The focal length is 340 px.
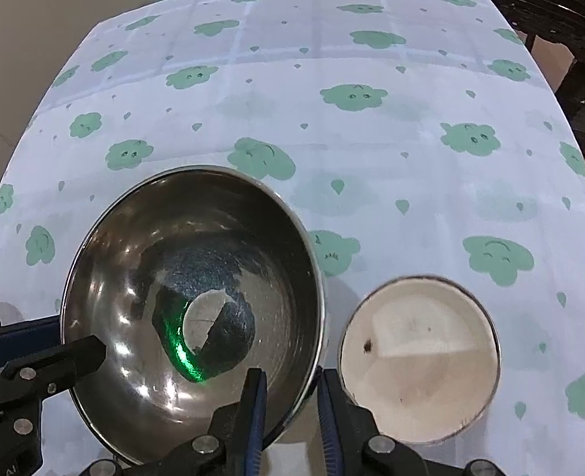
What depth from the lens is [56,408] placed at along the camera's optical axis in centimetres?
23.3

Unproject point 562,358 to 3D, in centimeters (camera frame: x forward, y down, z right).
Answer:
(20.2, 8.8, 22.6)

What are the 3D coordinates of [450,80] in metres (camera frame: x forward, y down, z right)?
(0.333, -0.190, 0.181)

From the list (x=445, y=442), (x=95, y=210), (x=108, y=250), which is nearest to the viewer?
(x=108, y=250)

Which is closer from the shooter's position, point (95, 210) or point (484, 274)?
point (484, 274)

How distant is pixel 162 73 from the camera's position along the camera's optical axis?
398mm

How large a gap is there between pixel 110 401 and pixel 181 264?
0.247 ft

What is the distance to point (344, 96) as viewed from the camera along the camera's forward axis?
33.4 centimetres

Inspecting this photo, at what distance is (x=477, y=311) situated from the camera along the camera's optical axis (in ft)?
0.623

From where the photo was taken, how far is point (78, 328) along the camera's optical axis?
5.43 inches

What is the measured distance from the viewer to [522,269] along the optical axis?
0.238 meters

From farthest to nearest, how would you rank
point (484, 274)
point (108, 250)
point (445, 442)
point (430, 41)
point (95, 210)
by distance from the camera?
point (430, 41) > point (95, 210) > point (484, 274) > point (445, 442) > point (108, 250)

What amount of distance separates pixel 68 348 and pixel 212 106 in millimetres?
305

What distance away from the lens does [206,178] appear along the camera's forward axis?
5.65 inches

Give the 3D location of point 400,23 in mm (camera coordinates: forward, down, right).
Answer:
(392, -309, 148)

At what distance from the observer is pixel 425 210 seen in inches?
10.63

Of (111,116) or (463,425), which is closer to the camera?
(463,425)

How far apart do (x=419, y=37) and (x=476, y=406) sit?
430 millimetres

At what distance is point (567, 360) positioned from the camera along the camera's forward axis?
200 mm

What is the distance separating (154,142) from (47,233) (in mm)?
163

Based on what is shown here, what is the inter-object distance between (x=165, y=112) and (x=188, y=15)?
26.1 centimetres

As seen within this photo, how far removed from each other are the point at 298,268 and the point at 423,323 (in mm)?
149
